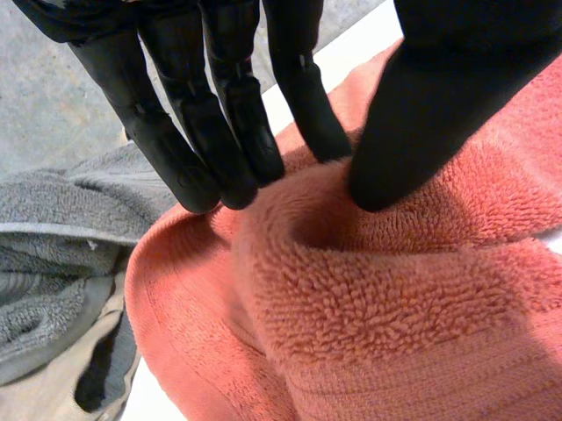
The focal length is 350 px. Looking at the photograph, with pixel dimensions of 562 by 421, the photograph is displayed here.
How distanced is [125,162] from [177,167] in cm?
24.5

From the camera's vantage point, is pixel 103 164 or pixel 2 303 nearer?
pixel 2 303

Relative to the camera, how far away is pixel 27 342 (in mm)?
213

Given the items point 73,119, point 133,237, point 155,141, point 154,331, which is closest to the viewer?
point 155,141

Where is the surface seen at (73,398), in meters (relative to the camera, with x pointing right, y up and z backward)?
(-0.103, -0.092, -0.169)

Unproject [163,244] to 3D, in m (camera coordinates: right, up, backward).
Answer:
(-0.074, -0.019, -0.215)

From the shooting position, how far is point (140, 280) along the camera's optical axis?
20.8 cm

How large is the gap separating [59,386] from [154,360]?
0.060 meters

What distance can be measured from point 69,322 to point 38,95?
0.422 meters

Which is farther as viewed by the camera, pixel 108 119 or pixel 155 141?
pixel 108 119

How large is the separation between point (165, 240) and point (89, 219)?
72mm

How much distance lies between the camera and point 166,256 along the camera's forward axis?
0.708 feet

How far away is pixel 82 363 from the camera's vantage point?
19.4cm

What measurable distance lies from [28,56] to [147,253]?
0.455 meters

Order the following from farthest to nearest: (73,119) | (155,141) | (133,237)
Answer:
(73,119)
(133,237)
(155,141)

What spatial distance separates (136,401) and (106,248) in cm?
11.9

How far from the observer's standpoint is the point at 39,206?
235 millimetres

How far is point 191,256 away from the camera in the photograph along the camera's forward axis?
0.217 meters

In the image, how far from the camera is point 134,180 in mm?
294

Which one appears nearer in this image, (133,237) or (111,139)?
(133,237)

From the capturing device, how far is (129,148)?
1.124 feet

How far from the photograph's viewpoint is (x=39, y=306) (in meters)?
0.222

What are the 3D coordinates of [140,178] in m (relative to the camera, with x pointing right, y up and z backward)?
(-0.123, 0.030, -0.299)
